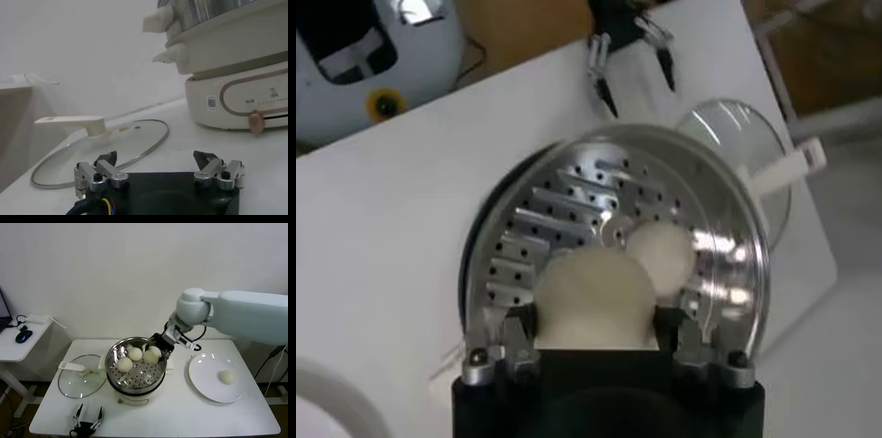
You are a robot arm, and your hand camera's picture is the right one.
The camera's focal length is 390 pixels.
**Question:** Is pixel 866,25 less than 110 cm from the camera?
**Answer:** nope

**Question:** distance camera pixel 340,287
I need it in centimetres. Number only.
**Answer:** 43.7

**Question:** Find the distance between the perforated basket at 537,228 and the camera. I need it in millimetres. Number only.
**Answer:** 377

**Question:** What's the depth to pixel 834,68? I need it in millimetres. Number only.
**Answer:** 1672

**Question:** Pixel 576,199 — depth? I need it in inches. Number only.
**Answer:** 15.5

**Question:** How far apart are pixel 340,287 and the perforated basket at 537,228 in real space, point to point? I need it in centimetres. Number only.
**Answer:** 25.3

